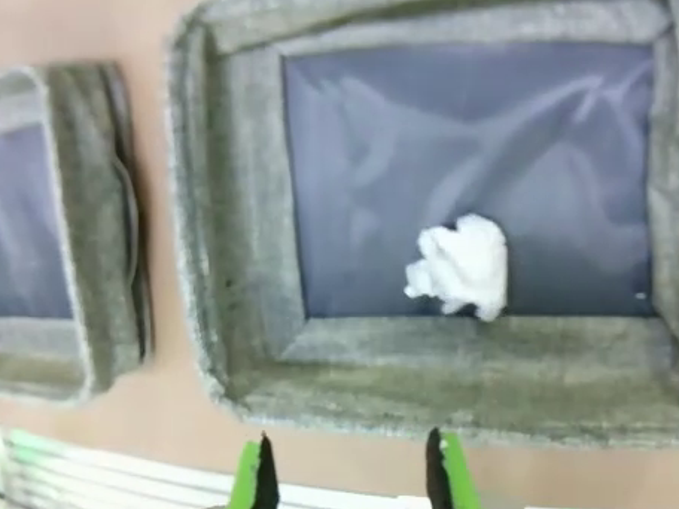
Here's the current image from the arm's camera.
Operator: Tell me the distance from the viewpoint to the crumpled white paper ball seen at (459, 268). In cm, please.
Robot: 28.0 centimetres.
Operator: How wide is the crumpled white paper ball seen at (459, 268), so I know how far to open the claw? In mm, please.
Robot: 50 millimetres.
